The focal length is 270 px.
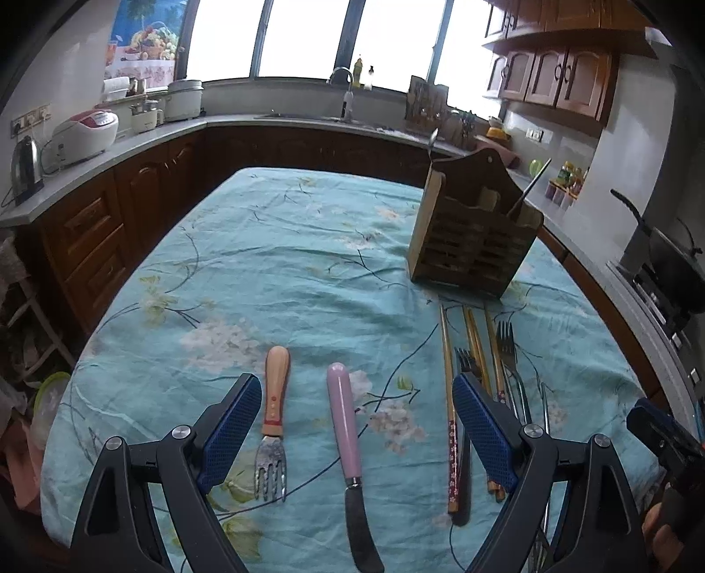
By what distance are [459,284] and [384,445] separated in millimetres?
239

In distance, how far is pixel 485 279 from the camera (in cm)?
33.7

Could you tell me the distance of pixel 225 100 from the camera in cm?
143.0

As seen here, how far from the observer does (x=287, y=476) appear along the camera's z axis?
149 mm

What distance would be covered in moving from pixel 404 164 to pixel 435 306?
4.063 ft

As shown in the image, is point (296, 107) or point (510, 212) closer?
point (510, 212)

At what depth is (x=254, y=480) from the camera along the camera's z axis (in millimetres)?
141

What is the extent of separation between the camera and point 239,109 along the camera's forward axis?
1.499 meters

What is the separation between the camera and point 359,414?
19.7 cm

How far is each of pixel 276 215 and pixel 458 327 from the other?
1.036 ft

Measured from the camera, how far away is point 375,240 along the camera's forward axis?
39.5 centimetres

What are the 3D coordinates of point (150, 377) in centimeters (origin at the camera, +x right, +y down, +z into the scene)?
(-17.4, 6.4, 17.3)

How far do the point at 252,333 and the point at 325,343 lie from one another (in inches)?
2.69

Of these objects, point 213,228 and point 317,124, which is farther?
point 317,124

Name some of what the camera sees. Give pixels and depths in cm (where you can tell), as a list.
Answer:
- chopstick (450, 410)
- wooden-handled fork (274, 423): 17.3 cm
- desk (265, 265): 30.8 cm
- pink-handled knife (348, 450): 17.0 cm
- holder (472, 234): 29.4 cm

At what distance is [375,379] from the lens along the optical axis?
223 millimetres

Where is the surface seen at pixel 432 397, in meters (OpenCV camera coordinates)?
(0.065, 0.083, 0.217)

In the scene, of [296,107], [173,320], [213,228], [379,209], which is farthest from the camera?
[296,107]
